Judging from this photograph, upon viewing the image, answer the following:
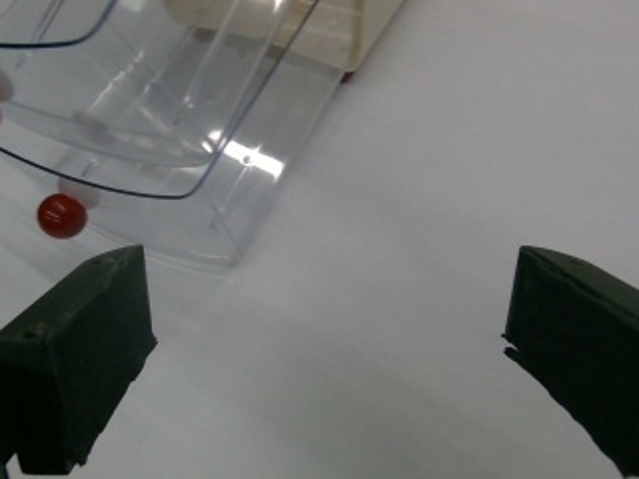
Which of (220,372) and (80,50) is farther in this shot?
(80,50)

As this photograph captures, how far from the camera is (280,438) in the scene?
5.83 inches

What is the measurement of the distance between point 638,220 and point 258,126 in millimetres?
178

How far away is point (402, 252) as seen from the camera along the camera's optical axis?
0.19 m

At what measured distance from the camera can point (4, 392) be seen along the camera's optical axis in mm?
59

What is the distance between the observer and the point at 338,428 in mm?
150

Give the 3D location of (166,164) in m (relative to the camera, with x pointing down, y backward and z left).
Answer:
(-0.037, -0.212, 0.076)

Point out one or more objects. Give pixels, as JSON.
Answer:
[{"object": "clear covers", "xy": [172, 120]}]

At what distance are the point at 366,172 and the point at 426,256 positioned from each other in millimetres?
51

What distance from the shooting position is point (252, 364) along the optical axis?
16.1cm

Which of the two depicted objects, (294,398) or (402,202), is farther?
(402,202)

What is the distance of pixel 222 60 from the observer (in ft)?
0.83

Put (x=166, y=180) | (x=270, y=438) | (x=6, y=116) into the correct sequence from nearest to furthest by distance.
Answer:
(x=270, y=438) < (x=166, y=180) < (x=6, y=116)

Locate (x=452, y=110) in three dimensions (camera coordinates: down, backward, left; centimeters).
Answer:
(-6.7, -23.0, -6.9)

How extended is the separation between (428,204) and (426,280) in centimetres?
3.8

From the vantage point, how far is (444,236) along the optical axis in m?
0.19

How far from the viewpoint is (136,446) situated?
0.481 feet

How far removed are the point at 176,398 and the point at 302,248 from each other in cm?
7.7
